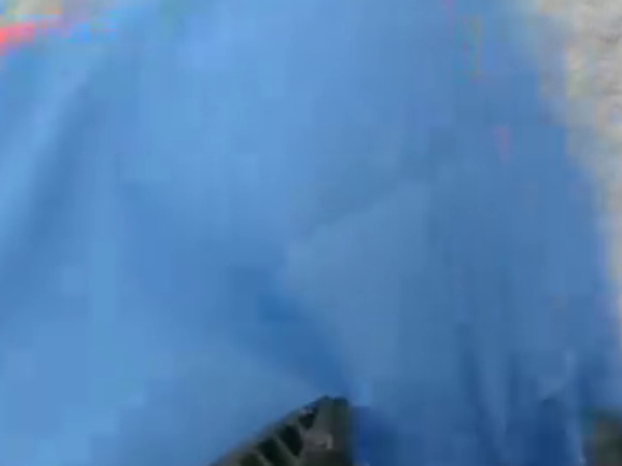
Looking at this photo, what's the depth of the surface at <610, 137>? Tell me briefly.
10.3 in.
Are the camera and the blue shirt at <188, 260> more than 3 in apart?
yes
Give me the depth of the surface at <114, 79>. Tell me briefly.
Estimated at 9.2 in.
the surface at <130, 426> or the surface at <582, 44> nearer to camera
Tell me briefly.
Going with the surface at <130, 426>.
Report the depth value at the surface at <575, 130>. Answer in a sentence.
I'd estimate 10.2 in.
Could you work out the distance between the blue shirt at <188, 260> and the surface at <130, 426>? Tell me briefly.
approx 1.7 in
